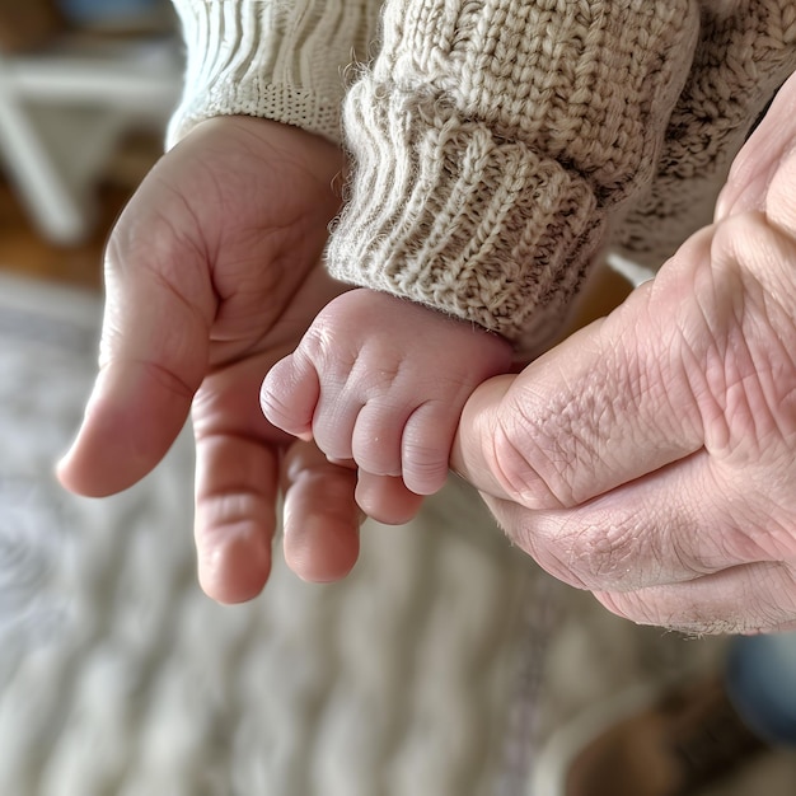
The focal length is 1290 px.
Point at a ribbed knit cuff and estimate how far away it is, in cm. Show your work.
Position in the image: (462, 218)
Edge pixels: (357, 169), (581, 276)
Size in the image = √((581 - 357)² + (276 - 169)²) = 248 px
True size ≈ 6.3 cm
Distance from the camera = focal length × true size / size in the image = 1290 × 6.3 / 248 = 32.8 cm
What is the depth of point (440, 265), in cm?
32.7
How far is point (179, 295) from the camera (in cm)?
37.1
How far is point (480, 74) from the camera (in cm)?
31.6
